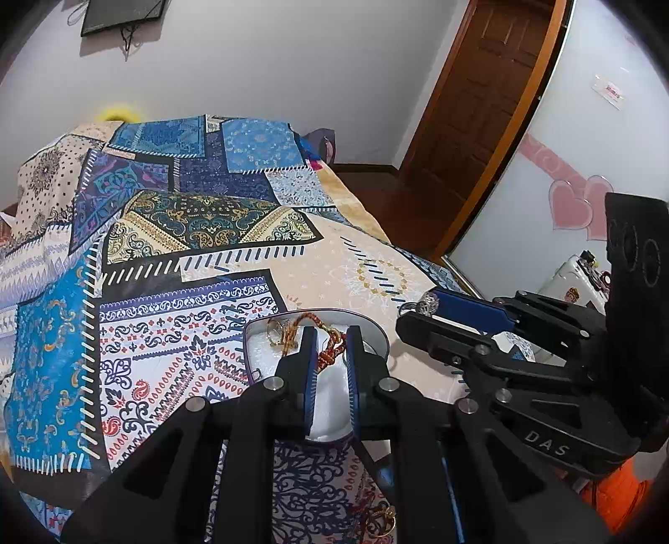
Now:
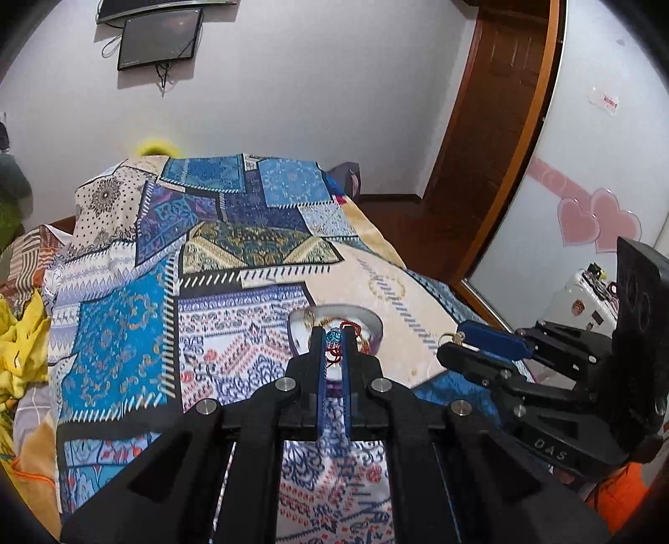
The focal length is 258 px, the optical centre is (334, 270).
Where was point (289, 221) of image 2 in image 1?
[254, 188]
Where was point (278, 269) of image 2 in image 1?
[233, 252]
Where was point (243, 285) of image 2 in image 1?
[184, 278]
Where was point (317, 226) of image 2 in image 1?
[286, 195]
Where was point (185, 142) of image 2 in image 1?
[149, 109]
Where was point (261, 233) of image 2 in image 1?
[213, 203]
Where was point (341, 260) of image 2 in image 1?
[319, 237]
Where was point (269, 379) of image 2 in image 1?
hidden
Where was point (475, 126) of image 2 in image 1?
[460, 100]
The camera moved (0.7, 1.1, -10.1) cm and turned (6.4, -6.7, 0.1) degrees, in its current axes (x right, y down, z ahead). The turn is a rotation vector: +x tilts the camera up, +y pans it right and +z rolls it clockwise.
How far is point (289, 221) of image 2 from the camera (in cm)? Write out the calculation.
In image 1: (254, 188)
Lens distortion: small
Without the rotation = (254, 188) rotated by (-6.4, 6.7, -0.1) degrees = (288, 221)
Disparity in x = 288 - 289 = -1 px, too small to triangulate
Estimated depth ≈ 63.0 cm
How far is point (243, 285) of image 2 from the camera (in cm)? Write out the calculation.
In image 1: (184, 278)
Lens distortion: too large to triangulate
Estimated depth ≈ 31.3 cm
